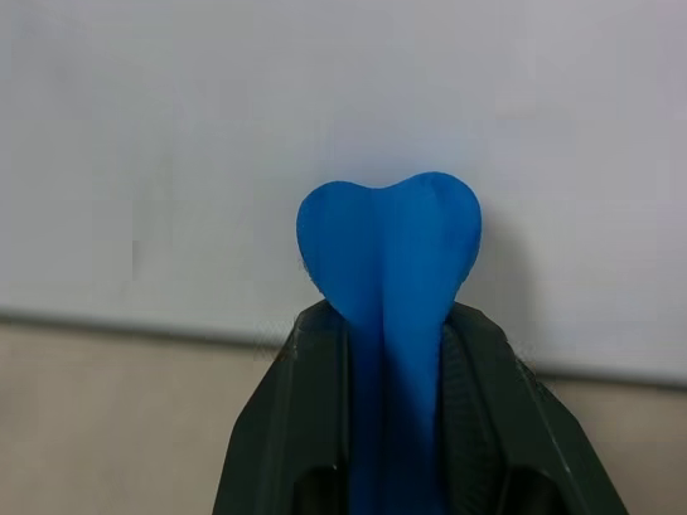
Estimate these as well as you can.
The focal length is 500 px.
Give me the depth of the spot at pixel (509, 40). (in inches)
Maybe 3.5 inches.
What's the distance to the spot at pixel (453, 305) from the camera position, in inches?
It's roughly 3.4 inches from the lens.
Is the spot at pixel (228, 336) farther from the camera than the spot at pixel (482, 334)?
yes
